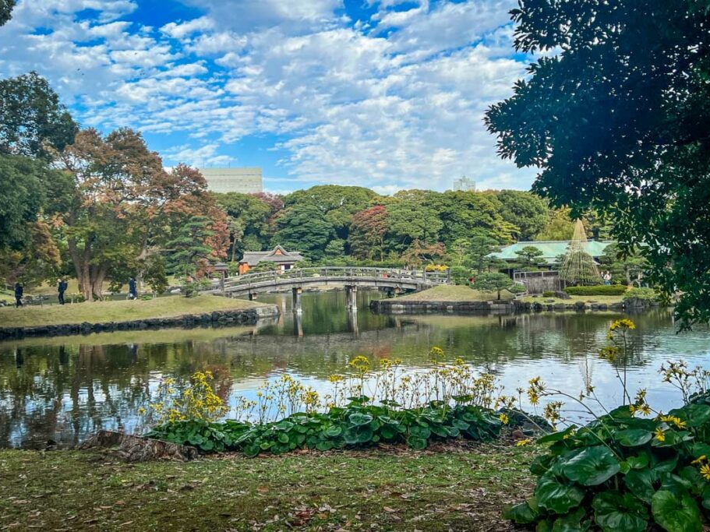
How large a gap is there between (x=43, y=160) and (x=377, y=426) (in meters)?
21.2

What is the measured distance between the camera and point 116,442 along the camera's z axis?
6427 millimetres

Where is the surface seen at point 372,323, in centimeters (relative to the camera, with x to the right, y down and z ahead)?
(82, 264, 2693)

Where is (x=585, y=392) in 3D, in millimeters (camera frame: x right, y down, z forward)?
(4294, 2352, 11029)

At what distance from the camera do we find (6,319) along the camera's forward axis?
23061mm

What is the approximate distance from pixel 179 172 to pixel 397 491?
28252mm

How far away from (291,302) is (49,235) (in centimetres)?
2044

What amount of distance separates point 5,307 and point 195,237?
347 inches

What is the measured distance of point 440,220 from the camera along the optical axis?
160 ft

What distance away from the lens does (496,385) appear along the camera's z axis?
38.2 feet

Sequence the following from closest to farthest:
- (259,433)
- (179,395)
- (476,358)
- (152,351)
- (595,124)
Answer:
(595,124)
(259,433)
(179,395)
(476,358)
(152,351)

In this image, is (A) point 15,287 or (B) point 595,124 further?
(A) point 15,287

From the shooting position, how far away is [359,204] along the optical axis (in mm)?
56740

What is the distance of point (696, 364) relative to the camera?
44.0ft

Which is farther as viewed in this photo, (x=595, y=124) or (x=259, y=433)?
(x=259, y=433)

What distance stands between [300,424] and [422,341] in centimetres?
1353

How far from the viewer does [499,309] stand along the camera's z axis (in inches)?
1171

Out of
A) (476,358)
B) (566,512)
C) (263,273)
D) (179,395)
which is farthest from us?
(263,273)

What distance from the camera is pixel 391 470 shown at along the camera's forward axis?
16.6 feet

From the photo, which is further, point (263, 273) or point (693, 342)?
point (263, 273)

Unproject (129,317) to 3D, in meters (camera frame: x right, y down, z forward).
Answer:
(-9.95, 2.27, 25.74)

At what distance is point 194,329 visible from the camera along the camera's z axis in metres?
25.0

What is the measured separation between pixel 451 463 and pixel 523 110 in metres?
3.17
